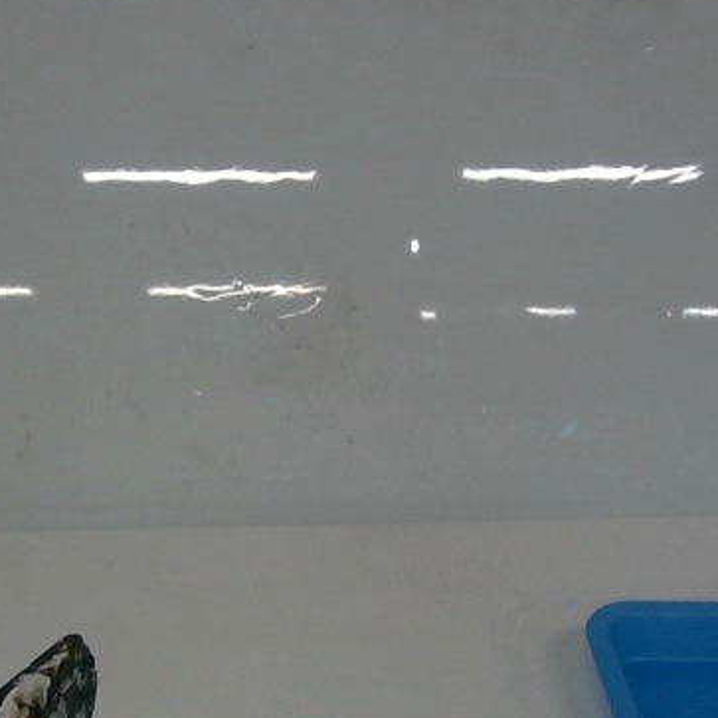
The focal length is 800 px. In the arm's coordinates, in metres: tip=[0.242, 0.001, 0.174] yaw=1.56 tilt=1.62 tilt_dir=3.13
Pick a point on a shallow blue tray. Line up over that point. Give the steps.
Shallow blue tray: at (667, 657)
Going straight down, the gripper lands: below the picture
Offset right in the picture: about 0.179 m
Offset up in the picture: about 0.301 m
Picture right, in the arm's axes = (cos(yaw), sin(yaw)) = (cos(1.56), sin(1.56)) = (0.011, 1.000)
Picture up, in the arm's axes = (-sin(yaw), cos(yaw)) = (-1.000, 0.011)
Move = offset right * picture right + offset up * picture up = 0.179 * (0.011, 1.000) + 0.301 * (-1.000, 0.011) = (-0.299, 0.182) m
Goal = tip + move = (0.242, 0.001) + (-0.299, 0.182) = (-0.057, 0.183) m
Distance to move = sqrt((-0.299)^2 + 0.182^2) = 0.350 m
Lined up already (within 0.02 m)? 0.350 >= 0.02, so no
